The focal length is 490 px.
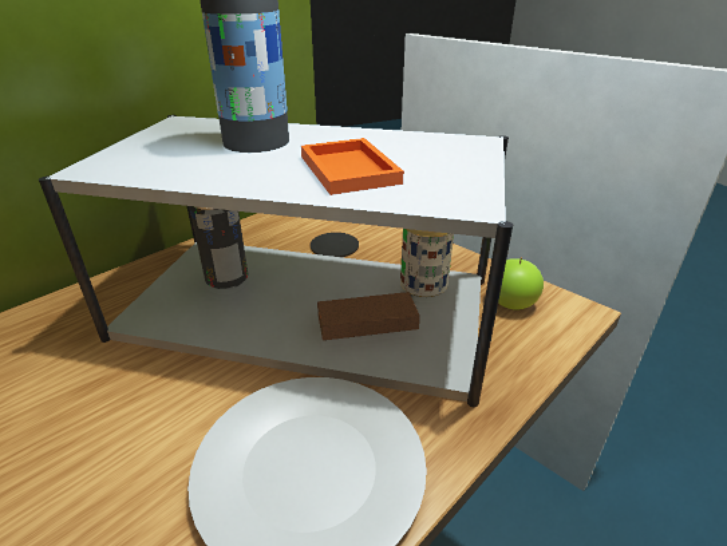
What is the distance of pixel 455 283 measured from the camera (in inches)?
30.22

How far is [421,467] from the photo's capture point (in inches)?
19.31

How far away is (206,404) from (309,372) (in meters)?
0.129

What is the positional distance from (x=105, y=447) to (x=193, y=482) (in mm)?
126

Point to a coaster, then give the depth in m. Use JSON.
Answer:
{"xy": [335, 244], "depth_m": 0.894}

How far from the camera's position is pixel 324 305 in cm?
67.5

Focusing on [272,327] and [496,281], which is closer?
[496,281]

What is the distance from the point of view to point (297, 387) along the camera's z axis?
58.3 centimetres

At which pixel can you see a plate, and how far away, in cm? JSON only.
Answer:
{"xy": [307, 481], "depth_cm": 48.8}

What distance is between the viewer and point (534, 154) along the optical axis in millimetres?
1038

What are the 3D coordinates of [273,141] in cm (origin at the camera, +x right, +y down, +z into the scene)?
(-11.4, -16.8, 62.0)

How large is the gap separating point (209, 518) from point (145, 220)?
577mm

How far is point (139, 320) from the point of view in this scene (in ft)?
2.251

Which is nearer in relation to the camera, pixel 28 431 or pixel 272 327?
pixel 28 431

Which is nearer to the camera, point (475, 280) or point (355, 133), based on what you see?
point (355, 133)

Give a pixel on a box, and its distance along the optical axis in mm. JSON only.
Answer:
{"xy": [367, 316], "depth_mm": 655}

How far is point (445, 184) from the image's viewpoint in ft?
1.744

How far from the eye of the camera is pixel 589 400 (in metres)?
1.186

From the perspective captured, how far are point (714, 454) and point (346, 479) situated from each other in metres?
1.418

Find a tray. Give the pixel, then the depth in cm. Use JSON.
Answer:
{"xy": [351, 163], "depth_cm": 57.5}

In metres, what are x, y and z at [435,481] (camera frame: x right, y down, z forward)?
(0.073, 0.211, 0.494)
